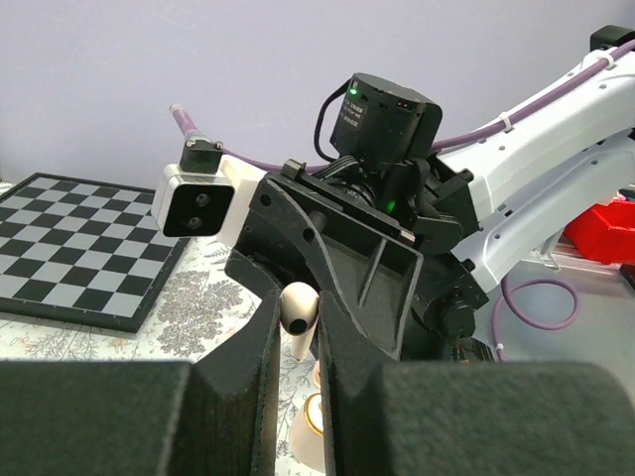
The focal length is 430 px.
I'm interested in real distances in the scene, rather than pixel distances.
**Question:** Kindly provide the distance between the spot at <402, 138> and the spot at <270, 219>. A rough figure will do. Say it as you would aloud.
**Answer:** Twelve centimetres.

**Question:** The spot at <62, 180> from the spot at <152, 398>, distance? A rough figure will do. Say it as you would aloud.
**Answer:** Eighty-one centimetres.

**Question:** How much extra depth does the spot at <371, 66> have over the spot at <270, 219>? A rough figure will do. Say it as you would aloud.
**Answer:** Forty centimetres.

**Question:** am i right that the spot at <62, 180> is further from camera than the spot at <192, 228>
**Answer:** Yes.

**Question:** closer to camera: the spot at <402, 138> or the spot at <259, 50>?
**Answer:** The spot at <402, 138>.

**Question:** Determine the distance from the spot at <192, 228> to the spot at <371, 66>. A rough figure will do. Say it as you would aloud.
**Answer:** Forty-seven centimetres.

